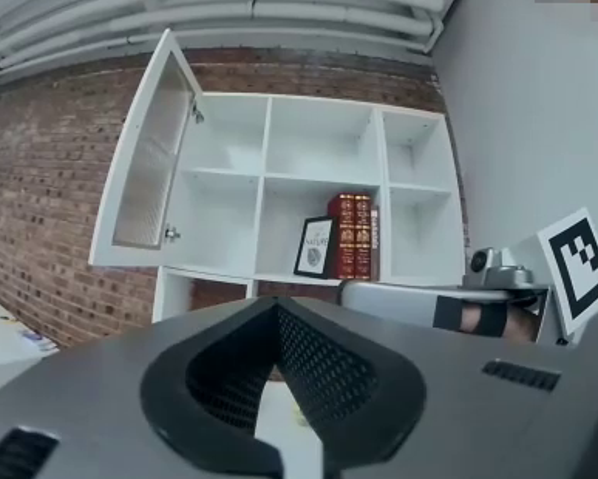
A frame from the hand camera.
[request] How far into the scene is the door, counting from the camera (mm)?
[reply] 504
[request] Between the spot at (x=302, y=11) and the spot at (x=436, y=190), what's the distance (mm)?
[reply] 1056
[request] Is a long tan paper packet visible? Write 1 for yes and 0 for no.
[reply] 0
